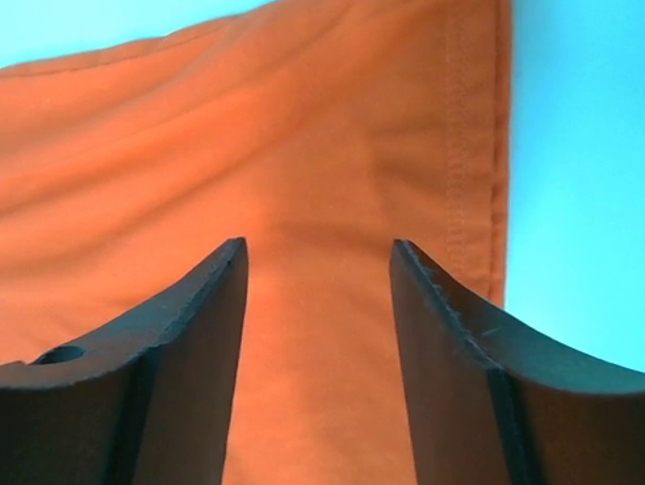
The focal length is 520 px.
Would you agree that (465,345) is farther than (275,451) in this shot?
No

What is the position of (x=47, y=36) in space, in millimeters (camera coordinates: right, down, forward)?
(-151, -113, 272)

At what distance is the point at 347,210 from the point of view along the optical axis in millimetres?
220

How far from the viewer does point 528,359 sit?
7.1 cm

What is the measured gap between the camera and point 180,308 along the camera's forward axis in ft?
0.303

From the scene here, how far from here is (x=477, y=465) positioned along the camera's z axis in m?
0.073

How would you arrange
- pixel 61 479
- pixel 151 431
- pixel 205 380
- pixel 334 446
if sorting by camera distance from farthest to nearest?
pixel 334 446, pixel 205 380, pixel 151 431, pixel 61 479

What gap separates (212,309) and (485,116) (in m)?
0.136

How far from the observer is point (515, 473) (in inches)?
2.40

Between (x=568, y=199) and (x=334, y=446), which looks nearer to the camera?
(x=568, y=199)

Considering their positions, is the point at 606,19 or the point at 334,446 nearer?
the point at 606,19

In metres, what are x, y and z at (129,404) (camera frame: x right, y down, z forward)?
(-0.026, 0.022, 0.066)

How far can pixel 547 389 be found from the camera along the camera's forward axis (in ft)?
0.177

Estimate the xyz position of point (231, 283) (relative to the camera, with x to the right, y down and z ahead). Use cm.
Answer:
(-2.3, 1.0, 12.2)

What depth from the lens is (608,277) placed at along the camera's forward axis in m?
0.188

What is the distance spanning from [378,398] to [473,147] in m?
0.117

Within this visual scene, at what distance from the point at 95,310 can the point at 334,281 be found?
147 millimetres

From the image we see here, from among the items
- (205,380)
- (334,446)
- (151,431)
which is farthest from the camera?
(334,446)

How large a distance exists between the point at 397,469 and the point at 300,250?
0.364 feet

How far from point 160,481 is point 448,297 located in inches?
2.45

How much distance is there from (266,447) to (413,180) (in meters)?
0.155

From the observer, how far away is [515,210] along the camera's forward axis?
0.645 feet

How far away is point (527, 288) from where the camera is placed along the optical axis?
0.650 feet
